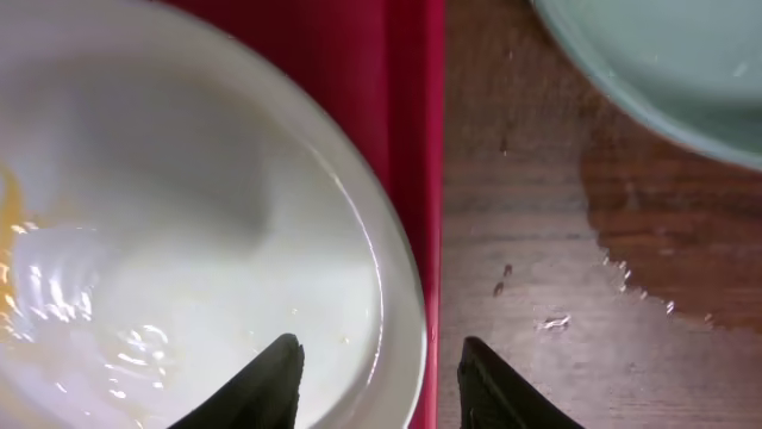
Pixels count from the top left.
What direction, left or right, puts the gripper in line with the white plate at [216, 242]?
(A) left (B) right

(A) left

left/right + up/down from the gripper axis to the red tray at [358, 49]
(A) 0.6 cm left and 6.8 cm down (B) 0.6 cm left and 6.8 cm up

(B) 0.6 cm left and 6.8 cm up

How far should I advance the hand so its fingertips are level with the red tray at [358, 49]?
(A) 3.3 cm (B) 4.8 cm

(B) 4.8 cm

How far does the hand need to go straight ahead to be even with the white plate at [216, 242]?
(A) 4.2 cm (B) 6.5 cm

(A) 4.2 cm

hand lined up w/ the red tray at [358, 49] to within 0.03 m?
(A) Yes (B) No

(B) No

